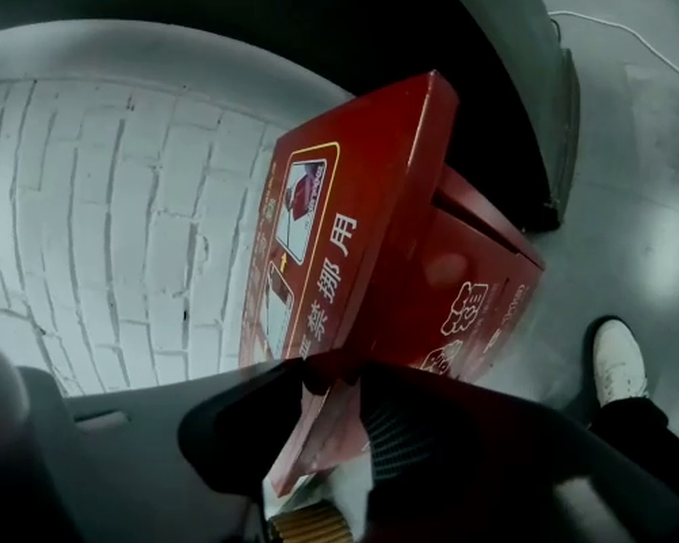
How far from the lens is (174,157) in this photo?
187mm

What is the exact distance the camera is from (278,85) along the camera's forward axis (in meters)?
0.192

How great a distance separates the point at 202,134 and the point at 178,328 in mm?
295

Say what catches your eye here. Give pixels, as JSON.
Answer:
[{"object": "lid", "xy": [357, 220]}]

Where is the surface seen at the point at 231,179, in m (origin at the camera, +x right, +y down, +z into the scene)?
(-0.140, -0.118, 0.231)

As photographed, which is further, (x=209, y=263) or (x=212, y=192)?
(x=209, y=263)

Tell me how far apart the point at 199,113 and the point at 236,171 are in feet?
0.282

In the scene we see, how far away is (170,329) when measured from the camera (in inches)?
10.89

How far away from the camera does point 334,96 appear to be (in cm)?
22.2

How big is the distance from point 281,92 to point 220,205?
6.47 inches

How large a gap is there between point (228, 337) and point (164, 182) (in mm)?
269

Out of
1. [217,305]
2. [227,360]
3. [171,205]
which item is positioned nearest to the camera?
[171,205]

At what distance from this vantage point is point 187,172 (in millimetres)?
203

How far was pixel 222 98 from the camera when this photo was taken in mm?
176

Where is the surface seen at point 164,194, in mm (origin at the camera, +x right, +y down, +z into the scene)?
(-220, -96, 201)

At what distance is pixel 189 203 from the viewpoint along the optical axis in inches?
8.69

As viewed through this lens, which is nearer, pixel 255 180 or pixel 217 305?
pixel 255 180

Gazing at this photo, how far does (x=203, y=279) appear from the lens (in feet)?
0.895
